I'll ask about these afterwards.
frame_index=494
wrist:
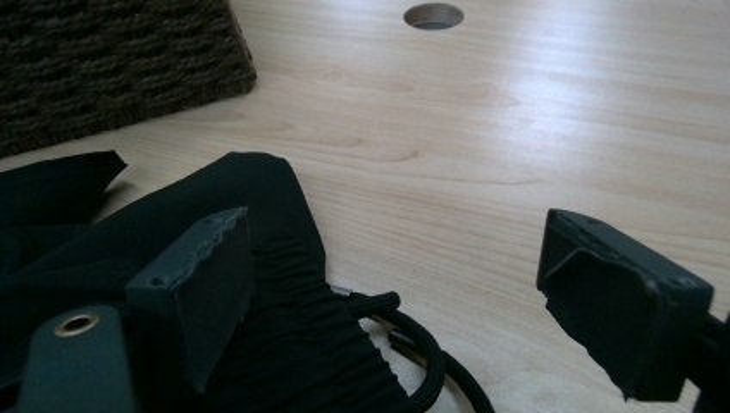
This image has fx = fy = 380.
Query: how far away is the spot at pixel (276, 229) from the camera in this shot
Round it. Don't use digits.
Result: Seven inches.
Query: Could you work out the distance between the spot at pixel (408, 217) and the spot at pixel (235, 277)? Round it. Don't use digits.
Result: Four inches.
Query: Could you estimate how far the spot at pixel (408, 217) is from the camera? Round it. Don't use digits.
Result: Seven inches.
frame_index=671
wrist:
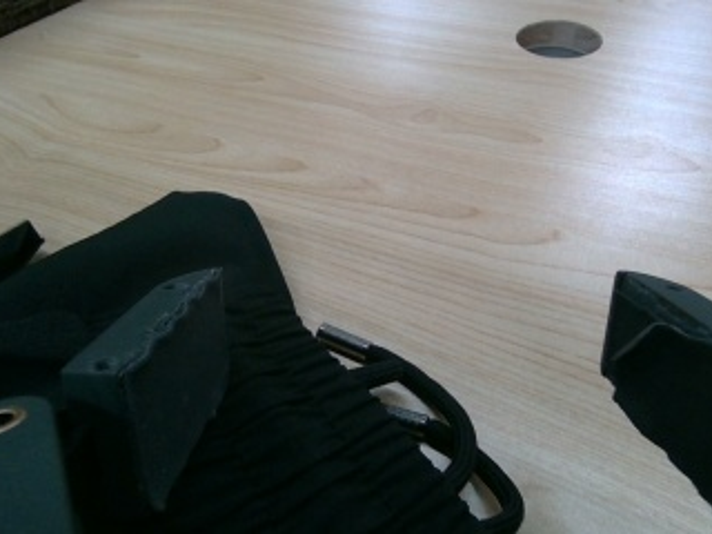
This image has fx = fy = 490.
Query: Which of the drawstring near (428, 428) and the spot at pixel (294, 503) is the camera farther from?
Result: The drawstring near (428, 428).
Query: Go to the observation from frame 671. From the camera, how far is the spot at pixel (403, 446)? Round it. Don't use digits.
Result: Five inches.
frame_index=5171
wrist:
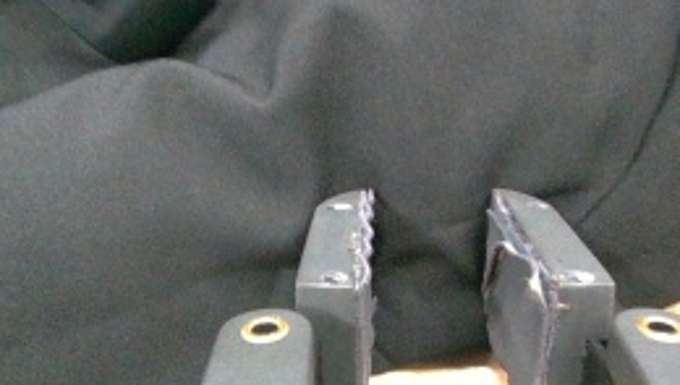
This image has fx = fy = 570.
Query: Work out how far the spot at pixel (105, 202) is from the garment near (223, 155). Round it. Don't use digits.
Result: One inch.
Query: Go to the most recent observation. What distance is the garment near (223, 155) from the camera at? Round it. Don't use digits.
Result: Four inches.
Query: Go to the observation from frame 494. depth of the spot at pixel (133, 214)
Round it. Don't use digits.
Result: Six inches.
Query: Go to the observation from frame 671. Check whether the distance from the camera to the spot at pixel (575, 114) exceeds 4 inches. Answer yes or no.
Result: Yes.
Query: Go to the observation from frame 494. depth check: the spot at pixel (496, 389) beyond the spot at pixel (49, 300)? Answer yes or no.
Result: Yes.
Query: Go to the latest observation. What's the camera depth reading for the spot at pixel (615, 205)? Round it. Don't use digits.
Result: Four inches.
